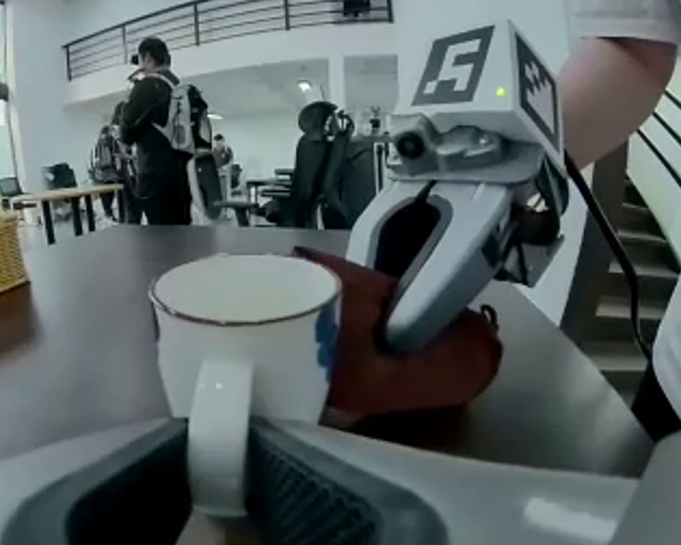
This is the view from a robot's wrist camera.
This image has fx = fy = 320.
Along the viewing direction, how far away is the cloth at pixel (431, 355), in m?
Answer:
Looks like 0.180 m.
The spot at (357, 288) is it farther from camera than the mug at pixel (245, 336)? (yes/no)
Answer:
yes
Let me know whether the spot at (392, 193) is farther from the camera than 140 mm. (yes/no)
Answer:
yes
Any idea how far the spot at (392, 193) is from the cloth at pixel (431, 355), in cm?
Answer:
~10.4 cm
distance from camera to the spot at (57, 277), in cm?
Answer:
Approximately 32.5 cm.
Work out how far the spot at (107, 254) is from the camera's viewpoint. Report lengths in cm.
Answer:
Its depth is about 44.4 cm.
